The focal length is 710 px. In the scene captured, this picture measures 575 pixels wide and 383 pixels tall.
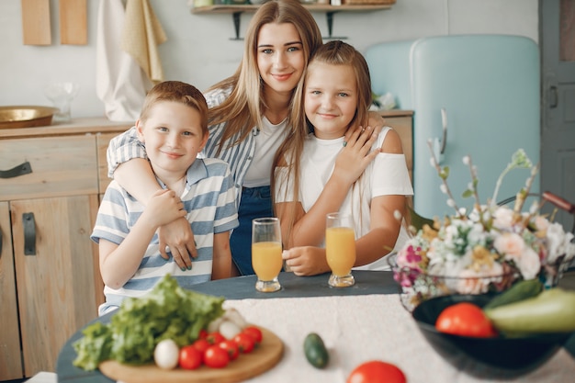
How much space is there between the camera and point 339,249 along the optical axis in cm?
150

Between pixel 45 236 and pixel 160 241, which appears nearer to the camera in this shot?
pixel 160 241

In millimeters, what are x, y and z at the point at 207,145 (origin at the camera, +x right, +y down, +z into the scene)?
(-253, -145, 2240)

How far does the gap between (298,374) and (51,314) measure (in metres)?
2.06

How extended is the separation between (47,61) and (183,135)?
6.09 feet

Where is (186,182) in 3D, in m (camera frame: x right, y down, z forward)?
(-0.26, -0.02, 1.86)

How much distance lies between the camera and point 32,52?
3.33m

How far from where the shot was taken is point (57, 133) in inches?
112

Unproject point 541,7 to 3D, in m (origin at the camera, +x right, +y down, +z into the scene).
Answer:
(1.48, -1.07, 4.14)

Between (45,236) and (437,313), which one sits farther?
(45,236)

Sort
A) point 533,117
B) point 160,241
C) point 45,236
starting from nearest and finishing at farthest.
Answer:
point 160,241 → point 45,236 → point 533,117

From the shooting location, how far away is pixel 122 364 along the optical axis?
1.09 metres

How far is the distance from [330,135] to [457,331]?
123 cm

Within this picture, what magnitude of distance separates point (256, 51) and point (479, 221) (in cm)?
122

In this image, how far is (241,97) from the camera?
2.22m

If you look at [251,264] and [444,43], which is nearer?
[251,264]

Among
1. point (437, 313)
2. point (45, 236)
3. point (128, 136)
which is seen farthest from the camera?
point (45, 236)

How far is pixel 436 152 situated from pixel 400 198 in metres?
1.34

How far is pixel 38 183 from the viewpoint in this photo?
9.30 ft

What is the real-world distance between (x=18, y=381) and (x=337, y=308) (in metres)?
1.99

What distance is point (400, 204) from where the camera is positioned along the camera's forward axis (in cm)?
202

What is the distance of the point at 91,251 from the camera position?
2.91 meters

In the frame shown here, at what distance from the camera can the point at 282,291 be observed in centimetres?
150
